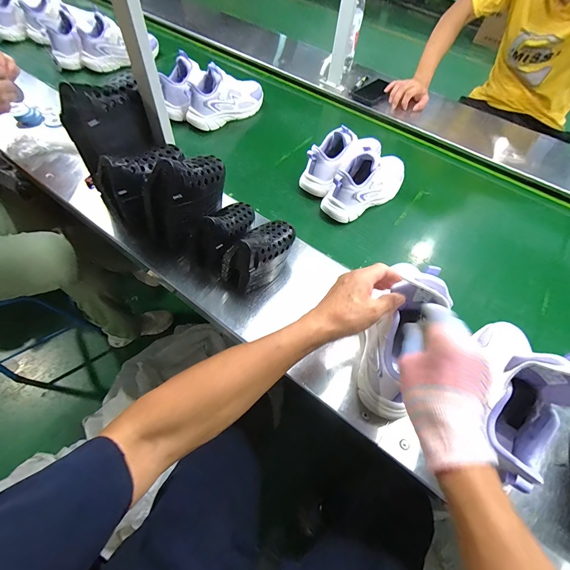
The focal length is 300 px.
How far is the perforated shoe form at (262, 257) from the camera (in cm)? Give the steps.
Edge pixels: (229, 286), (290, 224)
Physical span ≈ 14.5 cm
Span in pixels = √((290 - 229)² + (286 - 224)²) = 87 px
Distance = focal length · physical span / span in pixels = 300 · 14.5 / 87 = 50.0 cm
